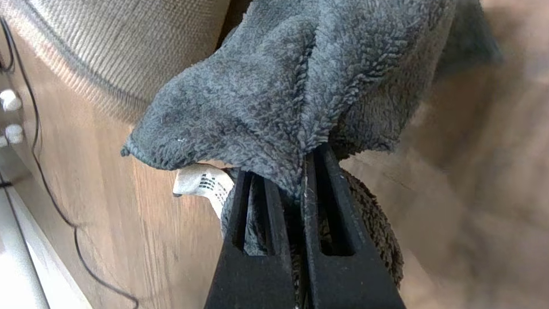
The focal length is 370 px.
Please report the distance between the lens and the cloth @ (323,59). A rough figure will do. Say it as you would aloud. Eleven centimetres
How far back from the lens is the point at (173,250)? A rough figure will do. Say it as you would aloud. Fifty-four centimetres
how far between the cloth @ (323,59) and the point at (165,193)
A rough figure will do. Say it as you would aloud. Forty-two centimetres
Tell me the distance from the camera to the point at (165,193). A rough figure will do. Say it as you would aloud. Forty-nine centimetres
